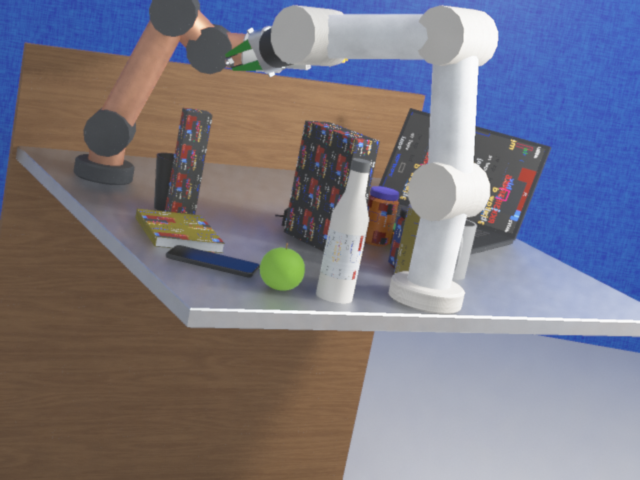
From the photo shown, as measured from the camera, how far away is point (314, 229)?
237.3cm

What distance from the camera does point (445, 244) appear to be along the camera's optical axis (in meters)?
2.097

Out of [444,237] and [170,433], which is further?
[170,433]

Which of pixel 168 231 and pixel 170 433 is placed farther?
pixel 170 433

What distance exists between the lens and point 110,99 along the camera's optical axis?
253.0 centimetres

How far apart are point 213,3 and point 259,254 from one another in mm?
2682

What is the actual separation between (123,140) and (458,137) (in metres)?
0.767

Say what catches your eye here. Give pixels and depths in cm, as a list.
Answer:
- jar (381, 215): 245.7 cm
- book (178, 230): 223.0 cm

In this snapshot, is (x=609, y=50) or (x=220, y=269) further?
(x=609, y=50)

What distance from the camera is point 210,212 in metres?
2.481

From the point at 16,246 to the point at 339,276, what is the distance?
1026 millimetres

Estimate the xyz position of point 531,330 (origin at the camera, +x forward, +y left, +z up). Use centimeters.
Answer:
(219.9, -36.6, -15.7)

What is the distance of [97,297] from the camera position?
2.920 metres

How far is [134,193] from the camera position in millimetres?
2511

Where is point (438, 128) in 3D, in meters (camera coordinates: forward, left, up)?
(2.072, -0.193, 0.182)

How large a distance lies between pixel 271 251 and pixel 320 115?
3.439ft

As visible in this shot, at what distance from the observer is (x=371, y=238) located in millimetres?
2469

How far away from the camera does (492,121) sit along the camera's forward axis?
16.098 ft
